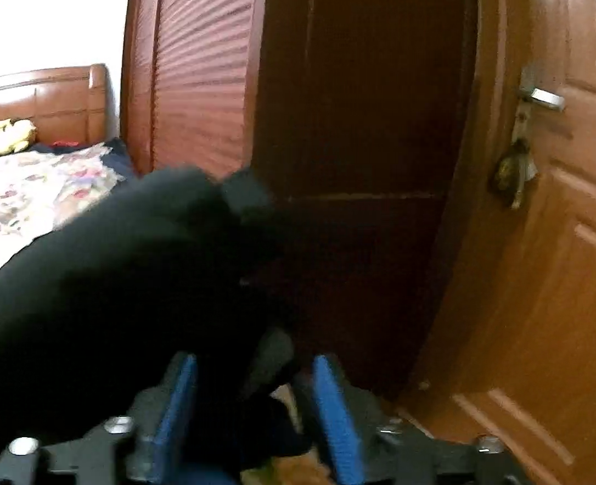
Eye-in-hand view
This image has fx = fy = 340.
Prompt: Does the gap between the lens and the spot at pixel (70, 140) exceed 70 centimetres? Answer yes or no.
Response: Yes

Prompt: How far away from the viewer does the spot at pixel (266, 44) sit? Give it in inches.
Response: I'd estimate 17.7 inches.

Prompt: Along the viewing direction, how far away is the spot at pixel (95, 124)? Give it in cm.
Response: Depth: 163.9 centimetres.

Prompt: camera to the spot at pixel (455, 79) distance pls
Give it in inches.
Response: Roughly 26.2 inches from the viewpoint.

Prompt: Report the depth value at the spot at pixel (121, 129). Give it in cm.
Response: Its depth is about 151.5 centimetres.

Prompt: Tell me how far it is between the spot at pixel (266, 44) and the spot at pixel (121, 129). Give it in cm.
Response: I'd say 139.1 centimetres.

